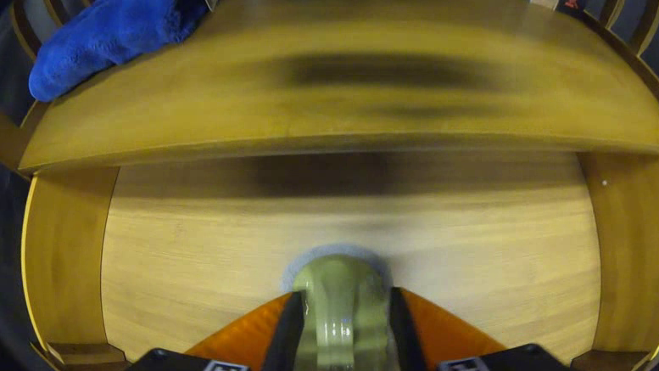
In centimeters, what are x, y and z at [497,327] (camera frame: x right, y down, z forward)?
(13.1, 13.0, 16.3)

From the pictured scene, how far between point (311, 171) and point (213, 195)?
93mm

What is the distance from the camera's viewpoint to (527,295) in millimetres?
170

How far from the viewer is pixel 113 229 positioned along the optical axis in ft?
0.764

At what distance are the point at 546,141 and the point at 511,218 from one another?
125 mm

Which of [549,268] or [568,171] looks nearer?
[549,268]

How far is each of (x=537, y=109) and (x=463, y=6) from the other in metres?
0.132

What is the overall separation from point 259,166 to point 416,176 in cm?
13.9

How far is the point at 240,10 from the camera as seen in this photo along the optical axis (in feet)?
0.581

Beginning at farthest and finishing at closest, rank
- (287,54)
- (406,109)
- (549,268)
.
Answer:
(549,268)
(287,54)
(406,109)

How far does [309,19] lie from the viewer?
0.156 metres

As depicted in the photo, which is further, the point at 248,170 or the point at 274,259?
the point at 248,170

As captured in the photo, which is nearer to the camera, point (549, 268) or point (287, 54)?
point (287, 54)

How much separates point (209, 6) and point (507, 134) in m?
0.222

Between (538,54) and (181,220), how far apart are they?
0.326 metres

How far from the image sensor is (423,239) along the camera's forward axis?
0.666 ft

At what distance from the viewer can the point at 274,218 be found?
0.730 ft

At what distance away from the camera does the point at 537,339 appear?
0.149m

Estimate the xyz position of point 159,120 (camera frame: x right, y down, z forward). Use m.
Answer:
(-0.094, -0.041, 0.128)

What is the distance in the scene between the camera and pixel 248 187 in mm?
236

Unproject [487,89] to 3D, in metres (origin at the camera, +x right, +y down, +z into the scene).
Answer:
(0.078, -0.056, 0.115)

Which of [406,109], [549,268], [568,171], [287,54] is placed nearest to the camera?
[406,109]

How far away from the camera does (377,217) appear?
21.5 cm
